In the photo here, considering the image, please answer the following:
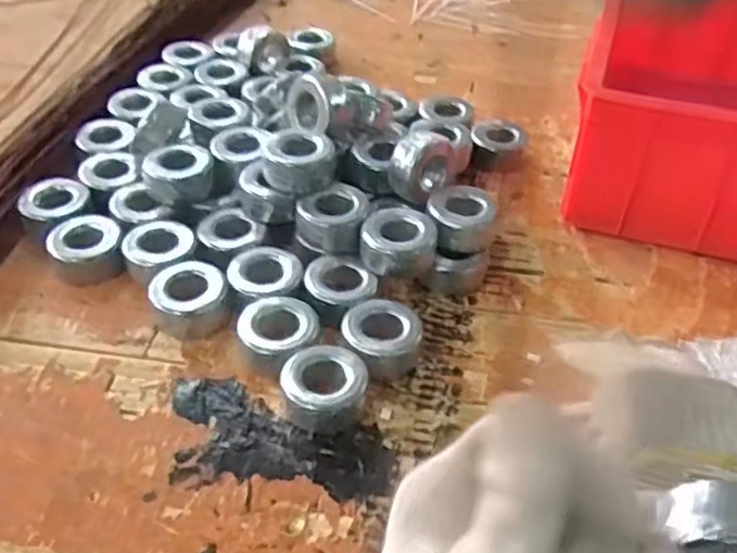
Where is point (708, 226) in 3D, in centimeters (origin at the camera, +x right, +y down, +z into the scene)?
(31.1, -4.6, 69.2)

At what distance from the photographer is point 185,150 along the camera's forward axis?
704mm

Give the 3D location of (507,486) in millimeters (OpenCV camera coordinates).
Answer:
(43, 66, 235)

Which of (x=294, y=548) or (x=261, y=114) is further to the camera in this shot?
(x=261, y=114)

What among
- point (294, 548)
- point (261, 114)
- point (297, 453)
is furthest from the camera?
point (261, 114)

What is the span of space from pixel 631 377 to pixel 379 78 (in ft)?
2.159

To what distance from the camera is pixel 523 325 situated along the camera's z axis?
2.109ft

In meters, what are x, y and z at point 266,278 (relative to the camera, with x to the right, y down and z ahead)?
(-0.086, 0.002, 0.633)

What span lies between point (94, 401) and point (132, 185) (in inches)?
9.41

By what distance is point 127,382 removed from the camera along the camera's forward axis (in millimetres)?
573

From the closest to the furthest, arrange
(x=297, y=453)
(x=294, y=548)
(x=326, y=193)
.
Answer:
(x=294, y=548)
(x=297, y=453)
(x=326, y=193)

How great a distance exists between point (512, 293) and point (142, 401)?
12.92 inches

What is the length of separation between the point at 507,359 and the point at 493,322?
4.4cm

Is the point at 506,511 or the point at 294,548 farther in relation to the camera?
the point at 294,548

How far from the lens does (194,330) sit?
609 mm

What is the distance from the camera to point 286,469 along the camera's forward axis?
524mm

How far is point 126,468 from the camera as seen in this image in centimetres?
52.0

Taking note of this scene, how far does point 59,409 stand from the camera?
55.4 cm

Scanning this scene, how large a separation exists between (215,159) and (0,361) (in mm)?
263

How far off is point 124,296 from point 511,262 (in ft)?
1.141

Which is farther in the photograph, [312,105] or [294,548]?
[312,105]

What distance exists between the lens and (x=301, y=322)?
0.591 metres

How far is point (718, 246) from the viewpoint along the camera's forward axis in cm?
69.7
